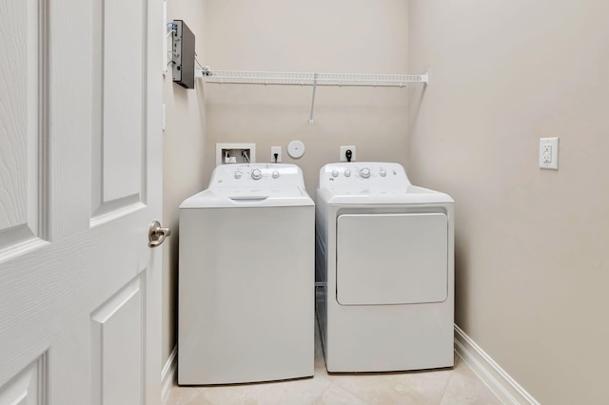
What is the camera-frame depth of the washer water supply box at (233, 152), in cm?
234.0
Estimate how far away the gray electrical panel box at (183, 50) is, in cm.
160.3
